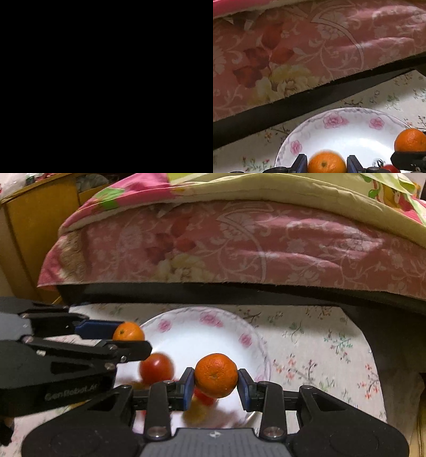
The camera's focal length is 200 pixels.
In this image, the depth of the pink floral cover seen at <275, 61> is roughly 246 mm.
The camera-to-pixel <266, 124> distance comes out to 279 mm.
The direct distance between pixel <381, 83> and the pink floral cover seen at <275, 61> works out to 178 mm.
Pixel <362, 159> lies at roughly 235 mm from the camera.
